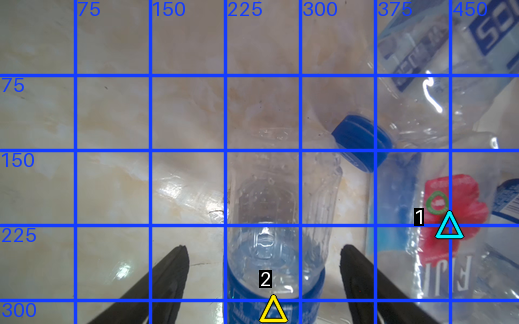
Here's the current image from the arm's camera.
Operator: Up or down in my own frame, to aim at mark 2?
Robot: down
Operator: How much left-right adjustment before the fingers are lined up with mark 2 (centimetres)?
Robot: right 0.6cm
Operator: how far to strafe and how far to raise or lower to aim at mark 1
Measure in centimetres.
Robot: right 10.7cm, up 0.8cm
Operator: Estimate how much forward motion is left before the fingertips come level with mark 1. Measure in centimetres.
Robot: about 1.2cm
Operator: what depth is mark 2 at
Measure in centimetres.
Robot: about 8.9cm
